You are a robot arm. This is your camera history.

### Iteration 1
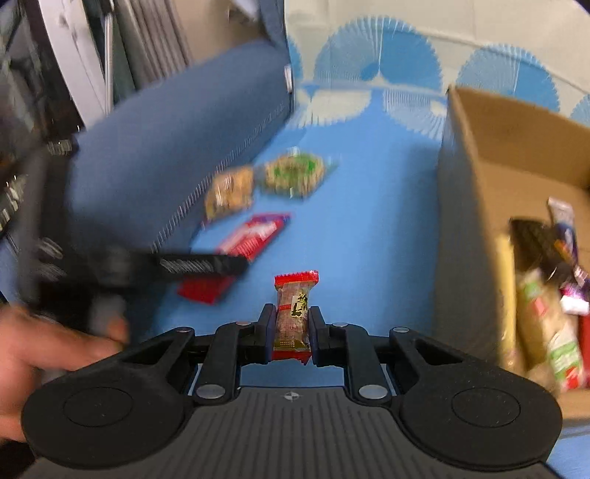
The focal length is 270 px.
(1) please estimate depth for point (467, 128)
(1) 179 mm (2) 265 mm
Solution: (1) 179 mm
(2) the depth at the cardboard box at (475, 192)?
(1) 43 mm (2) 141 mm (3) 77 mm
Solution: (2) 141 mm
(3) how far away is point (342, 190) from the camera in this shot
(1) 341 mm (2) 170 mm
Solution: (1) 341 mm

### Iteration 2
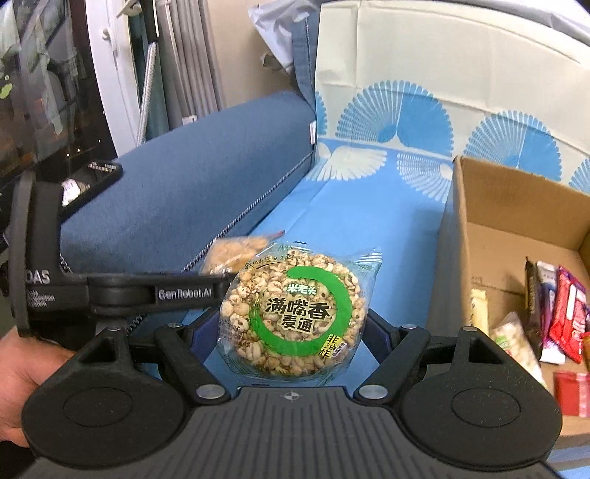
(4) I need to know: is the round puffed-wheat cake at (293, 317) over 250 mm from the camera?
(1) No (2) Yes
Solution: (1) No
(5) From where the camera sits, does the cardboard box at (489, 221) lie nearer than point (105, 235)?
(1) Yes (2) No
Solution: (2) No
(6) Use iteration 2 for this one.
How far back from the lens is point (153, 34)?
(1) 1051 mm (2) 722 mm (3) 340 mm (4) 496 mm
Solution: (4) 496 mm
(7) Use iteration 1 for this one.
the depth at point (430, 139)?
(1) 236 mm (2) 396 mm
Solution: (2) 396 mm
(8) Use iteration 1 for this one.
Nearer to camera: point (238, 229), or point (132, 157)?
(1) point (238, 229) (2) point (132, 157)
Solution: (2) point (132, 157)
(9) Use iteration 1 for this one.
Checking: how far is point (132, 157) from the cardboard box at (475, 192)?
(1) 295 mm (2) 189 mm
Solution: (1) 295 mm
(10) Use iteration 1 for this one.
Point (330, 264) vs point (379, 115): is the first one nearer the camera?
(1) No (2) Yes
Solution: (2) Yes
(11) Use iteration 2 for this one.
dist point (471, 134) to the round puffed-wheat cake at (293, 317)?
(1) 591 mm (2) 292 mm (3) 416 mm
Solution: (1) 591 mm
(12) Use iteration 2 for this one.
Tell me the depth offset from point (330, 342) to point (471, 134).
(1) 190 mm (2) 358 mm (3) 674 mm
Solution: (2) 358 mm
